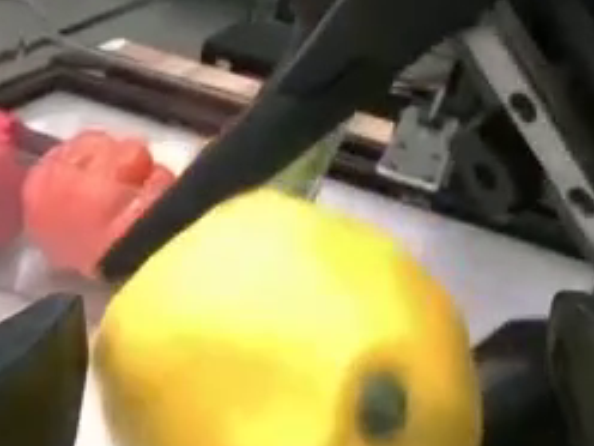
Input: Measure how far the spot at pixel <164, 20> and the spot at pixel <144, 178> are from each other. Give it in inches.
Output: The distance is about 154.7 inches.
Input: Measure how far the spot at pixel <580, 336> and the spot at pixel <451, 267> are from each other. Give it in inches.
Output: The distance is about 17.7 inches.
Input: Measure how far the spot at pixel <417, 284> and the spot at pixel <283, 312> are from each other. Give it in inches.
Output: The distance is about 0.8 inches.
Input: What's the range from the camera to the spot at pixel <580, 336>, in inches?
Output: I'd estimate 4.0 inches.
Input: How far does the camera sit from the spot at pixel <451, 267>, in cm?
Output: The camera is 54.4 centimetres from the spot at pixel <451, 267>.
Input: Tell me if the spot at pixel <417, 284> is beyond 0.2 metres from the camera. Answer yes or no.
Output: No.
